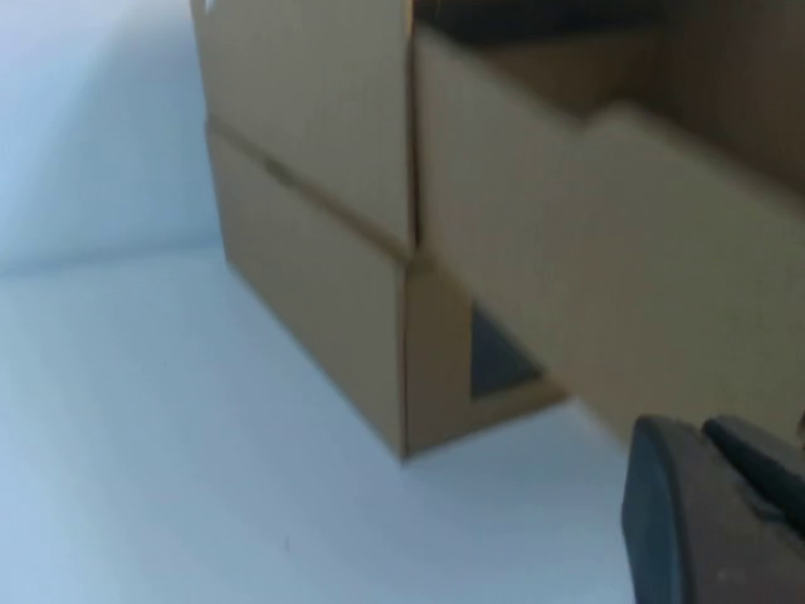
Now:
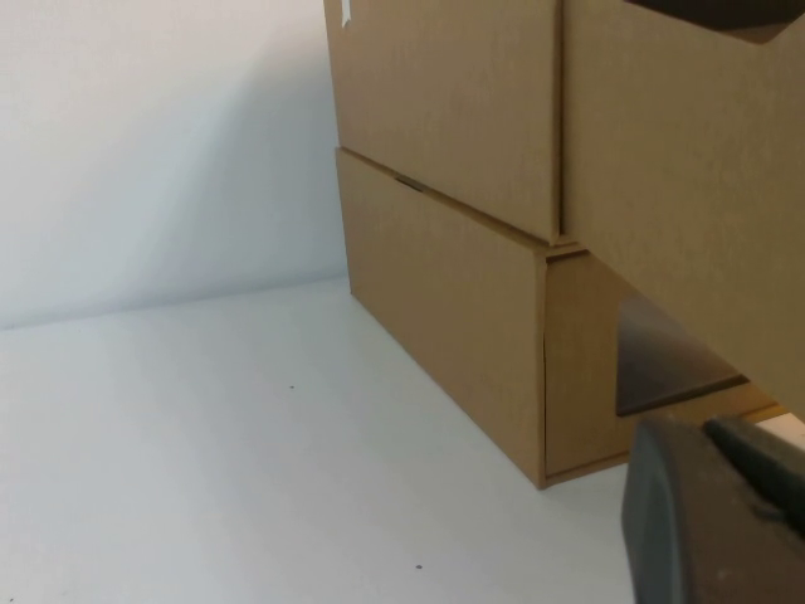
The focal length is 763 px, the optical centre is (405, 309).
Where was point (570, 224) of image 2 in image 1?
[425, 244]
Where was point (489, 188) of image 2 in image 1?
[354, 196]
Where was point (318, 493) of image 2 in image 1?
[202, 481]
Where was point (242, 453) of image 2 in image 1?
[125, 443]
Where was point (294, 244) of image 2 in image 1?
[166, 212]
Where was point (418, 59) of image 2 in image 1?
[283, 60]
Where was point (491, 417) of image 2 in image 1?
[361, 398]
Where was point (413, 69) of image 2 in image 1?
[278, 68]
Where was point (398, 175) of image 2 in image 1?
[268, 163]
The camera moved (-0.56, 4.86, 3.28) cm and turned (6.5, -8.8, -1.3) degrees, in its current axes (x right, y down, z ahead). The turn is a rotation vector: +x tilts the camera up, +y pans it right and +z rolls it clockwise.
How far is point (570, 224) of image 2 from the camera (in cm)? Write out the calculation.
Same point in image 1: (425, 244)
Lens distortion: small
With the camera's turn undone = (425, 244) rotated by (-6.5, 8.8, 1.3) degrees = (544, 332)
Parallax in y = 332 - 224 = 108 px
Pixels from centre = 332 - 309 = 23 px
Depth = (focal length * move down - pixels from centre * move ahead) / parallax = (763 * 4.86 - 23 * 3.28) / 108 = (3708.18 - 75.44) / 108 = 3632.74 / 108 = 33.6 cm
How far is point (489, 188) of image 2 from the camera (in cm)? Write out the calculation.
Same point in image 1: (354, 196)
Lens distortion: small
With the camera's turn undone = (354, 196) rotated by (-6.5, 8.8, 1.3) degrees = (473, 284)
Parallax in y = 284 - 188 = 96 px
Pixels from centre = 284 - 309 = -25 px
Depth = (focal length * move down - pixels from centre * move ahead) / parallax = (763 * 4.86 - (-25) * 3.28) / 96 = (3708.18 - (-82)) / 96 = 3790.18 / 96 = 39.5 cm
